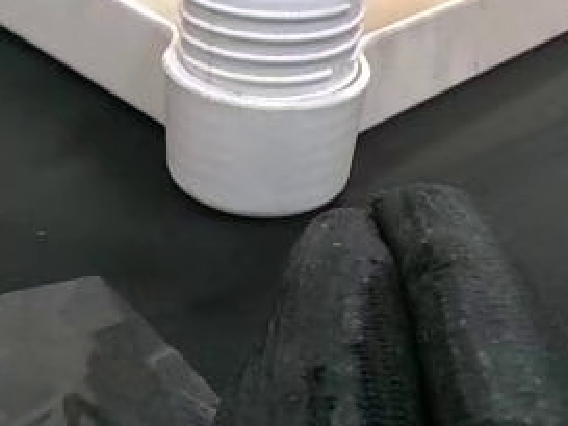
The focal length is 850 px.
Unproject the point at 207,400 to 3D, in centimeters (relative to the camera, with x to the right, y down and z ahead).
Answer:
(-1.6, 4.0, 18.8)

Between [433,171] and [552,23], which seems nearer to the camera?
[433,171]

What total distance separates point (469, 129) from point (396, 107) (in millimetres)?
30

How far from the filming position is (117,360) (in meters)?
0.195

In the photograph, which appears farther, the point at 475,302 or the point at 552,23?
the point at 552,23

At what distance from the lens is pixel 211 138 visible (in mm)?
228

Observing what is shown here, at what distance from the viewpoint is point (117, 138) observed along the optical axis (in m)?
0.268

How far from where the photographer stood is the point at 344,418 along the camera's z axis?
62mm

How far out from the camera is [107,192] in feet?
0.805

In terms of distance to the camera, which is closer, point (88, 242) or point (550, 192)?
point (88, 242)

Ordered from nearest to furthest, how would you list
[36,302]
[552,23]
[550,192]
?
[36,302] → [550,192] → [552,23]

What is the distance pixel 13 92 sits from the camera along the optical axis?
285 mm

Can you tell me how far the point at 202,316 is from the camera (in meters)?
0.208

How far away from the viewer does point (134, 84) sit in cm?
27.0

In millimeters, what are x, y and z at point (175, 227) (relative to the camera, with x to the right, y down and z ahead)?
(-29, 4, 235)

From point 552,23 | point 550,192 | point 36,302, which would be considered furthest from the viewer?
point 552,23

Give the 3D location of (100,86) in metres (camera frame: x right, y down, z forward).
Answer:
(-0.062, -0.043, 0.287)

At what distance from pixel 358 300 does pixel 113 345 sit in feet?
0.443

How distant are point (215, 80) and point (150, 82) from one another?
4.9 centimetres

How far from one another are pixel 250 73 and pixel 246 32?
0.011 meters

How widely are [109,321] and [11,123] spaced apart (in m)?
0.096

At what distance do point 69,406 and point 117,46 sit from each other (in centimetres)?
12.7

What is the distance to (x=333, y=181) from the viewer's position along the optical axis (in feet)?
0.807
